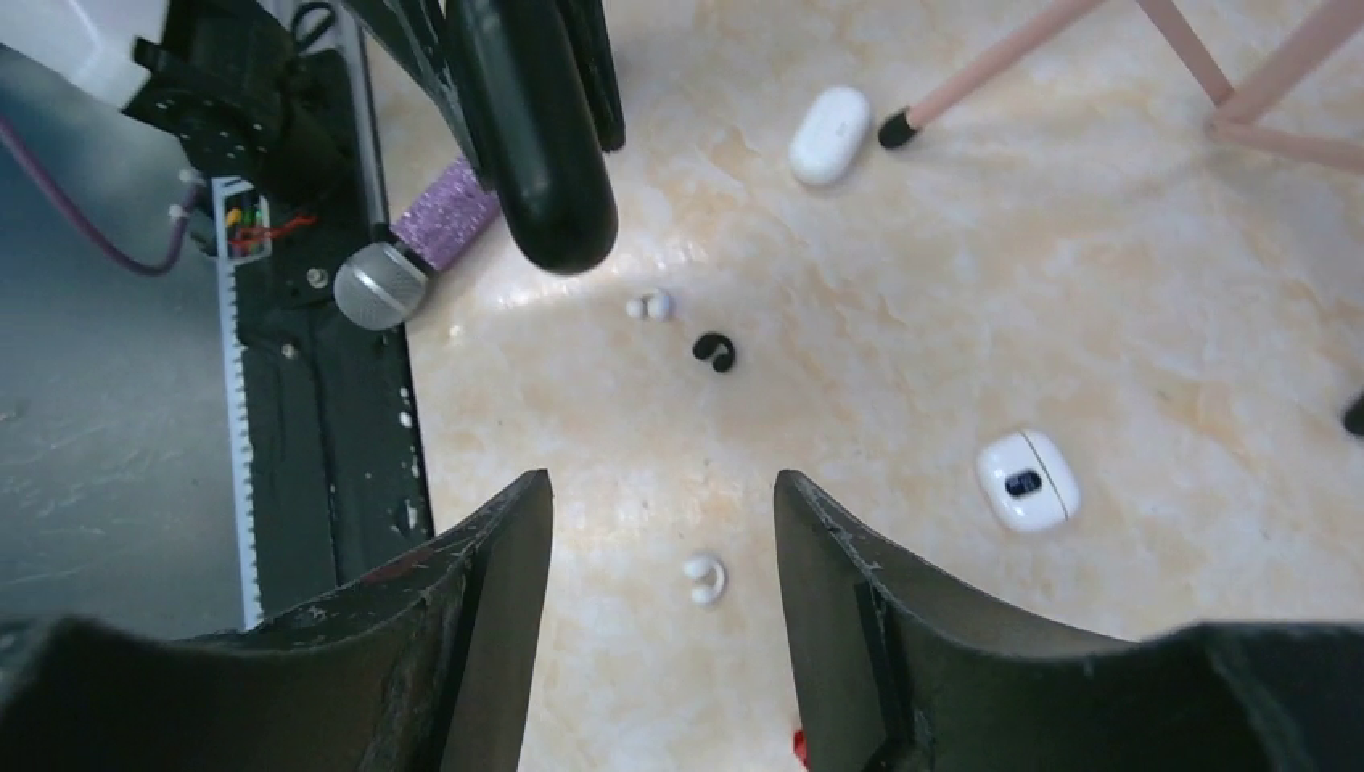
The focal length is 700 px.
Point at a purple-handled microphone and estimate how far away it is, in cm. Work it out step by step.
Pixel: (385, 274)
Opposite edges: (394, 225), (438, 274)
Size in pixels = √((438 − 394)² + (274 − 225)²) = 66 px
True size ≈ 4.1 cm
Depth = focal length × true size ÷ size in pixels = 700 × 4.1 ÷ 66 = 43.5 cm
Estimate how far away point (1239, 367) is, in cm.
38.8
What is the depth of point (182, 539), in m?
0.454
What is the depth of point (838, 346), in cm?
42.4
